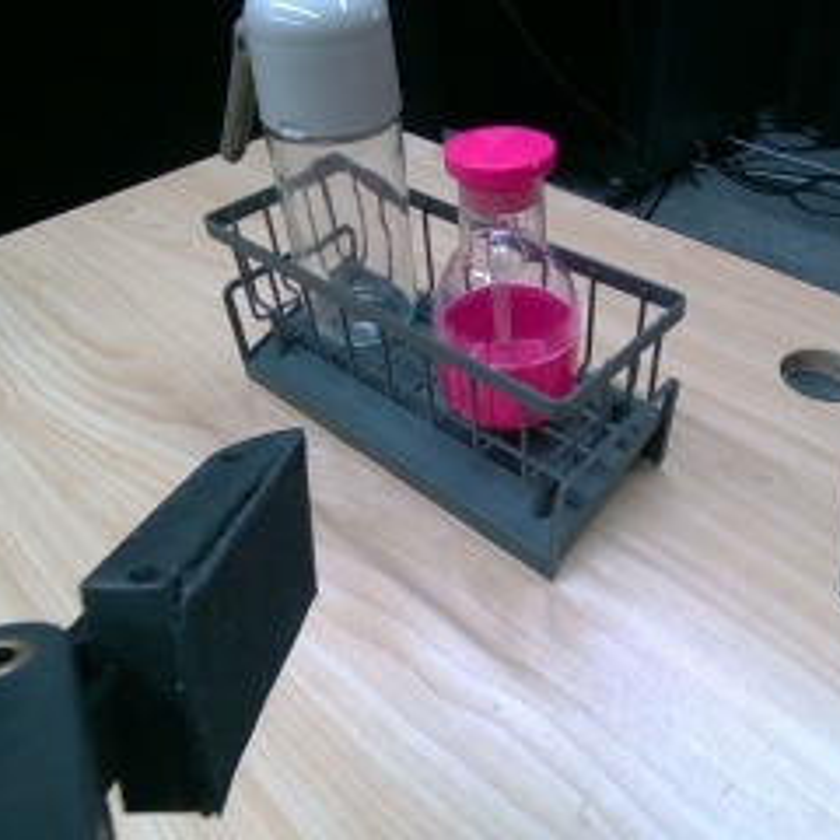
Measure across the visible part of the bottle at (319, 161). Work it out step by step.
Physical size ≈ 5.6 cm
Edge pixels: (273, 169), (401, 149)
Size in pixels = √((401 - 273)² + (169 - 149)²) = 130 px
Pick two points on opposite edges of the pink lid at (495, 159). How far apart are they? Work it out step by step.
Physical size ≈ 4.0 cm
Edge pixels: (446, 159), (554, 159)
Size in pixels = 554 - 446 = 108 px
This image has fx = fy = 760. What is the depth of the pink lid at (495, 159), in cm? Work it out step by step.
Distance = focal length × physical size / size in pixels = 760 × 4.0 / 108 = 28.1 cm
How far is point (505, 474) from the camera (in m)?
0.361
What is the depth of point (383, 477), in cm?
39.0
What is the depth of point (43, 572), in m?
0.350
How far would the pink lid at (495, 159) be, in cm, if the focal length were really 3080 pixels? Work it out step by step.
Distance = focal length × physical size / size in pixels = 3080 × 4.0 / 108 = 114.1 cm
